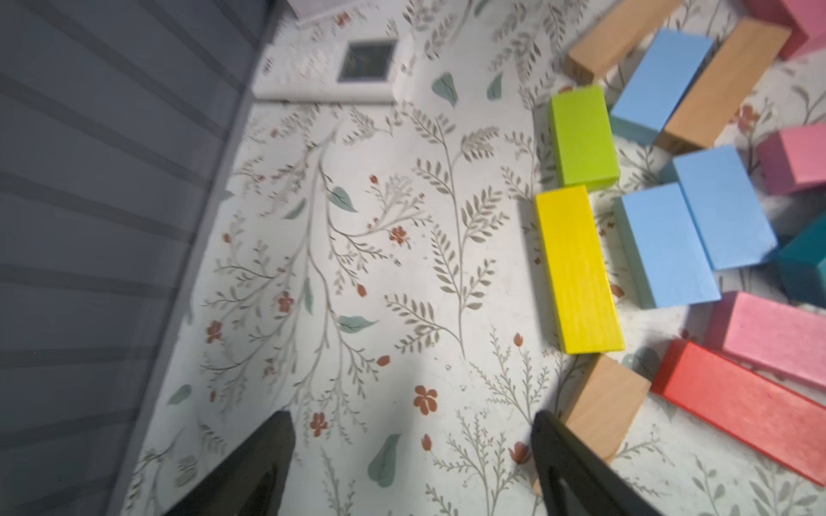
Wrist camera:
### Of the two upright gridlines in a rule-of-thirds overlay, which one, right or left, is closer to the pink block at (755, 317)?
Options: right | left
right

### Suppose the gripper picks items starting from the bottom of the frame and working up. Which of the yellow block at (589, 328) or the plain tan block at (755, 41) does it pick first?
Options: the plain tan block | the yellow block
the yellow block

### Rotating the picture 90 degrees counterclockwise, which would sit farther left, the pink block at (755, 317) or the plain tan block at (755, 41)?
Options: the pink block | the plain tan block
the plain tan block

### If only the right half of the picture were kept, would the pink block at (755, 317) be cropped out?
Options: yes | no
no

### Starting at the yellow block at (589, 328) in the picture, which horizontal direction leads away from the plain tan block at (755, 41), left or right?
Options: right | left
left

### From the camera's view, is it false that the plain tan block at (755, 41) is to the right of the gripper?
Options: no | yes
no

